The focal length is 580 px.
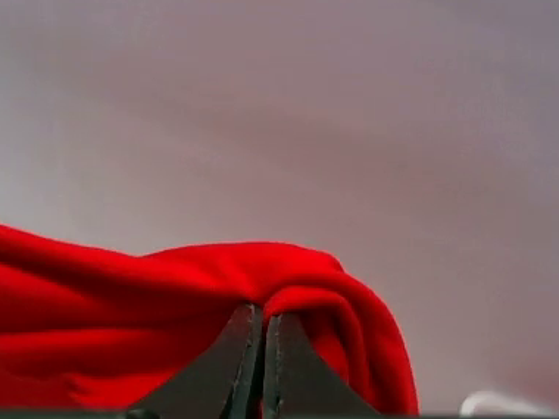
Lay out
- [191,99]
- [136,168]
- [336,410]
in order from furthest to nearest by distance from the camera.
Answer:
1. [136,168]
2. [191,99]
3. [336,410]

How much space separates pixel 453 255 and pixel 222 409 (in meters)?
0.54

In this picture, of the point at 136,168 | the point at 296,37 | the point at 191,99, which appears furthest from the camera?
the point at 136,168

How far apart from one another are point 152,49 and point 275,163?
0.16m

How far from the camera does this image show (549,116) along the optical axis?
477mm

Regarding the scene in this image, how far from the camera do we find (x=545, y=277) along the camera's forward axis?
0.56m

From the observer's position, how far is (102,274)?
0.492 feet

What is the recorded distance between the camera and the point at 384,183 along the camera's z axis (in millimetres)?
562

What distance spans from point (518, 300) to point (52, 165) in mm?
553

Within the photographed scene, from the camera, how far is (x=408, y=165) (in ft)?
1.78

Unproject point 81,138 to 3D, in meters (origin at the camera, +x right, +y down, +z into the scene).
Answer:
(-0.224, -0.079, 0.663)

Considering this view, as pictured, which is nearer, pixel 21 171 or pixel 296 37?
pixel 296 37

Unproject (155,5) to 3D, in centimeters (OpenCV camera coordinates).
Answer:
(-11.5, -18.8, 54.6)

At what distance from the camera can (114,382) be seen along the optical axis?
0.15 m

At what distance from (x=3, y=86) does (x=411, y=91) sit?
0.45 meters

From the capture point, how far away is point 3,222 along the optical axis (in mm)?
792

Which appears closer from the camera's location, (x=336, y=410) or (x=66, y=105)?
(x=336, y=410)

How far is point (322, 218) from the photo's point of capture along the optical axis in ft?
2.00

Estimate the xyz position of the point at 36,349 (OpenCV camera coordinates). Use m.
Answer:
(-0.067, 0.038, 0.156)

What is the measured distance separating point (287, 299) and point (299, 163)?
0.46 metres

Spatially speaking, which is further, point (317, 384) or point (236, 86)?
point (236, 86)

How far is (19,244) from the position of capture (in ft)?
0.51

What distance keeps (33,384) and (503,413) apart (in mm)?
621
